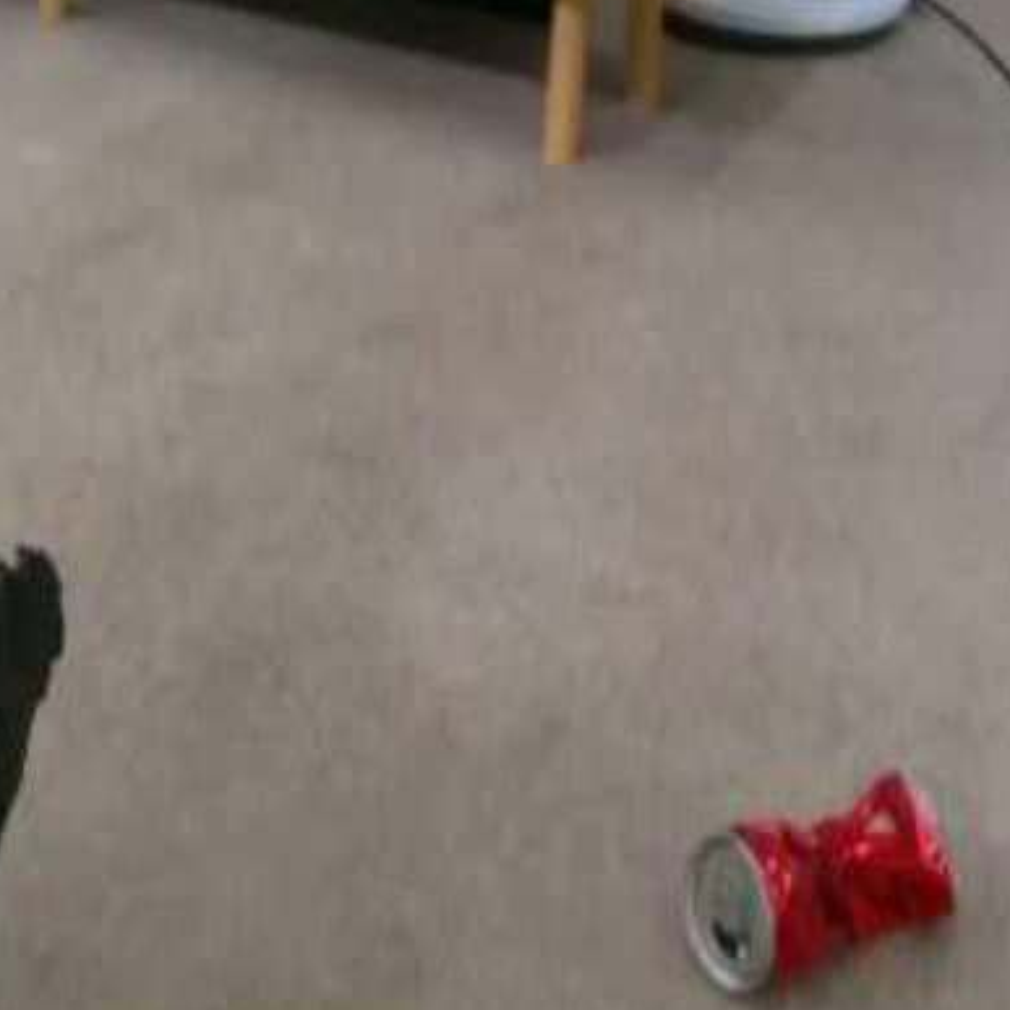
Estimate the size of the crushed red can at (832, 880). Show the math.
Physical size: about 12.0 cm
Edge pixels: (686, 930), (943, 843)
Size in pixels = sqrt((943 - 686)^2 + (930 - 843)^2) = 271 px
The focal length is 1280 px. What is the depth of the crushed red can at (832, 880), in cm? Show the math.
Depth = focal length * physical size / size in pixels = 1280 * 12.0 / 271 = 56.7 cm
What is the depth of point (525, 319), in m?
1.04
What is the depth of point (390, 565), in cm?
80.4
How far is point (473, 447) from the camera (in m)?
0.90
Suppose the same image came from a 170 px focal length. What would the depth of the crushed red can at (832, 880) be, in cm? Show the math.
Depth = focal length * physical size / size in pixels = 170 * 12.0 / 271 = 7.5 cm
